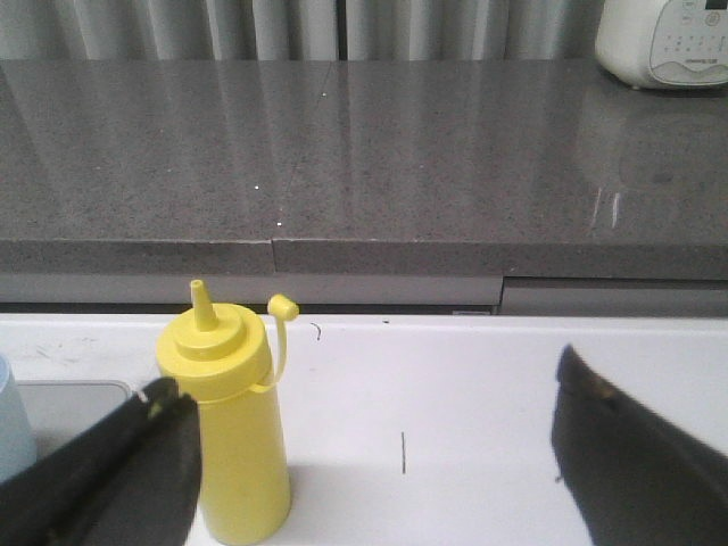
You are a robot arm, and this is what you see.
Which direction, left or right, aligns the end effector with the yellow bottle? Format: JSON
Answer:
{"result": "left"}
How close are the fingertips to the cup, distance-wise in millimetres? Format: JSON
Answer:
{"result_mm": 340}
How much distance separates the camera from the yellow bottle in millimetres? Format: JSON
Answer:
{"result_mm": 294}
